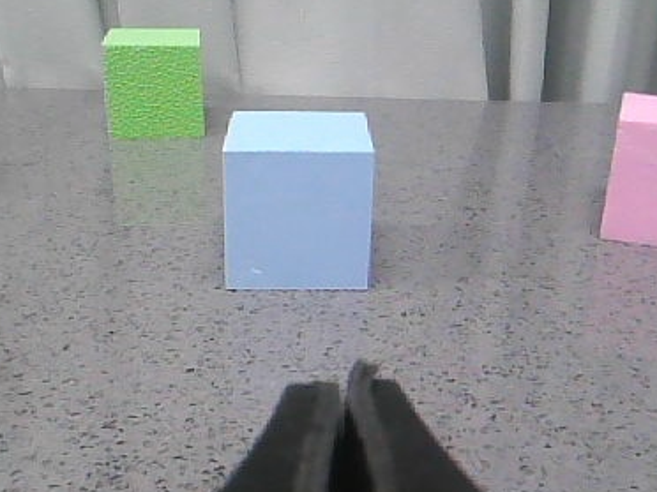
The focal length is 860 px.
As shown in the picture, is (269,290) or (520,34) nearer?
(269,290)

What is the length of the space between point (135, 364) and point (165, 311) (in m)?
0.04

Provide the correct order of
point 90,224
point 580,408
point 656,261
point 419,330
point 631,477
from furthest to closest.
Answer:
point 90,224, point 656,261, point 419,330, point 580,408, point 631,477

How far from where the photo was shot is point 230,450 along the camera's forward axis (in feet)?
0.86

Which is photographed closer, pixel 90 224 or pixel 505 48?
pixel 90 224

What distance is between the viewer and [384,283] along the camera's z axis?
0.37 m

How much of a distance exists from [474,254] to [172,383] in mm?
166

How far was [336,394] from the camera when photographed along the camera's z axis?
115 mm

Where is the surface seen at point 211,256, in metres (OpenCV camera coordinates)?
(-0.053, 0.005, 0.394)

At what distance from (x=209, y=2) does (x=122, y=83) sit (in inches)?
5.57

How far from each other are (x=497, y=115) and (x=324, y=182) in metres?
0.33

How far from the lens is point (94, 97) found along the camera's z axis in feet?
2.18

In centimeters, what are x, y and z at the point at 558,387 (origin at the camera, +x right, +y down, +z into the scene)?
(7.9, 4.8, 29.7)

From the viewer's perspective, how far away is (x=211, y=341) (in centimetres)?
32.2

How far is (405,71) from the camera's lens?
2.237 ft

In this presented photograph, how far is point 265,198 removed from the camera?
34.5 centimetres

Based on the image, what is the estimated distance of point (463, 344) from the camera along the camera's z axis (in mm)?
323

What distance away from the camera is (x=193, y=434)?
26.8 cm

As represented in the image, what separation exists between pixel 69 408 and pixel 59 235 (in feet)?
0.50

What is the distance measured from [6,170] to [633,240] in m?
0.34

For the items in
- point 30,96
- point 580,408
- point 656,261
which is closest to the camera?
point 580,408

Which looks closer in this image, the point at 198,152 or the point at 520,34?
the point at 198,152

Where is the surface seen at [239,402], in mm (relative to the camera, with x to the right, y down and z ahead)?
(-29, 51, 285)
